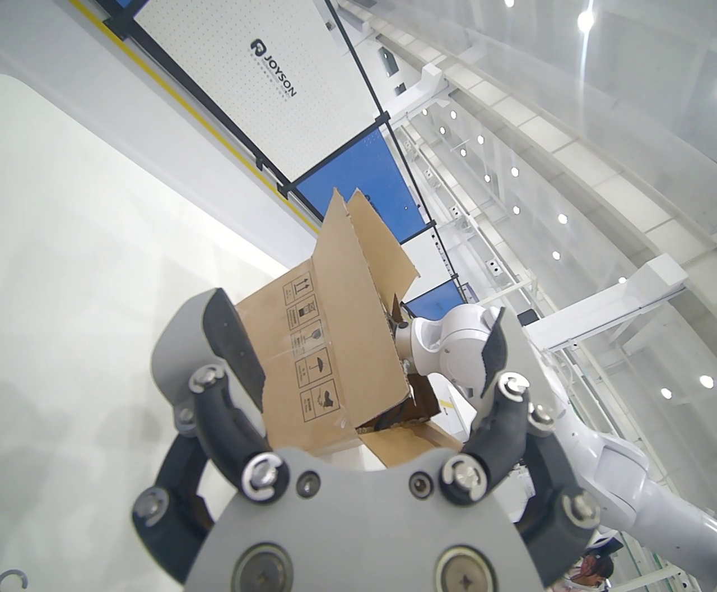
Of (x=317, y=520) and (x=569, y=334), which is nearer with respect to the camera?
(x=317, y=520)

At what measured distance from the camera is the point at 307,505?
54 mm

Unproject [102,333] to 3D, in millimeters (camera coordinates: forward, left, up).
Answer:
(252, 262, -37)

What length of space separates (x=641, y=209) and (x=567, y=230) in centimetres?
136.8

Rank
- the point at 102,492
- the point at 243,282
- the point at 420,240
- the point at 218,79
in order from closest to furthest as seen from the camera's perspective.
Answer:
the point at 102,492 < the point at 243,282 < the point at 218,79 < the point at 420,240

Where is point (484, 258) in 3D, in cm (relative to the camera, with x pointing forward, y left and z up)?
(682.1, -303.6, 96.5)

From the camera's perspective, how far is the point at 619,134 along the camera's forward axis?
389.6cm

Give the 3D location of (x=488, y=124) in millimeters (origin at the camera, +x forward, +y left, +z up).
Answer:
(6078, -2853, 3996)

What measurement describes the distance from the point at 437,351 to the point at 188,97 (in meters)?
2.492

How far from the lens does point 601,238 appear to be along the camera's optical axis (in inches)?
185.20

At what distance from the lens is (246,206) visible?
6.138 feet

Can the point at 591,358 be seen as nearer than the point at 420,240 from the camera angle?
No

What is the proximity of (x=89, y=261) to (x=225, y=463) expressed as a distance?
0.340 meters

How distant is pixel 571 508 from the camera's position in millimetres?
61

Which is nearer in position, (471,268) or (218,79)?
(218,79)

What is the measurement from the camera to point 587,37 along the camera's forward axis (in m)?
3.517

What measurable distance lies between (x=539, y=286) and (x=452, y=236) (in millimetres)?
2381

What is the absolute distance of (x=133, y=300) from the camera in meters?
0.293

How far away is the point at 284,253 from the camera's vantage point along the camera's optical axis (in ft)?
6.729

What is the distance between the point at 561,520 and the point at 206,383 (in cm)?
10.0

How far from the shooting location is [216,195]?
1.613 meters

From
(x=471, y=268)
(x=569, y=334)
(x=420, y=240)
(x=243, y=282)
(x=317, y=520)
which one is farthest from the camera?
(x=471, y=268)

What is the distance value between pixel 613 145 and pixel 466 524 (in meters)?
6.274
